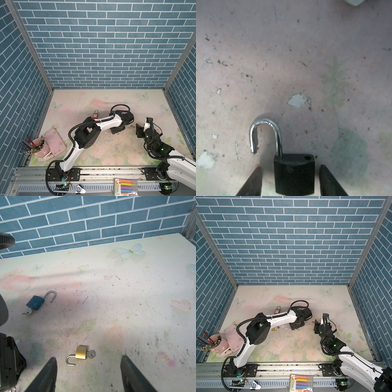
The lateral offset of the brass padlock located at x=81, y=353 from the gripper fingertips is 0.9 cm left.
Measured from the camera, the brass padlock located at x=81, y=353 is 21.1 cm away.
